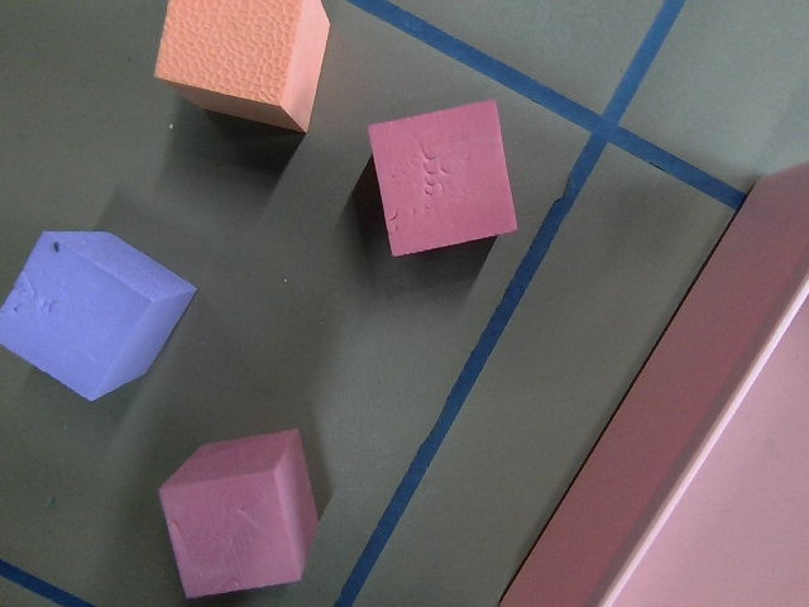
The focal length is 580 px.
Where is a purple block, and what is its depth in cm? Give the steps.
Location: (91, 310)
Edge pixels: (23, 268), (157, 352)
Apparent size = √((157 - 23)² + (352 - 268)²) = 158 px
Real size ≈ 8.0 cm
Depth = focal length · real size / apparent size = 580 · 8.0 / 158 = 29.4 cm
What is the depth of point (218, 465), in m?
0.31
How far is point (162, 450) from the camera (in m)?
0.35
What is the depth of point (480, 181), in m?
0.27
